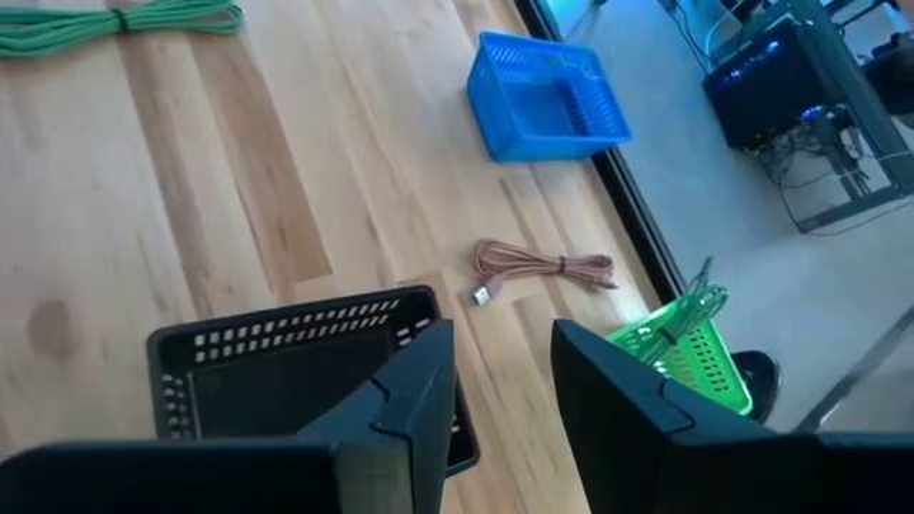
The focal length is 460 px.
Measured sideways from the fingers, the position of the blue basket at (544,104) is 7 centimeters to the right.
The range from the camera to the black basket at (239,364) is 28 centimeters.
The side-to-side move that centers the gripper on the black basket at (239,364) is 15 centimeters to the left.
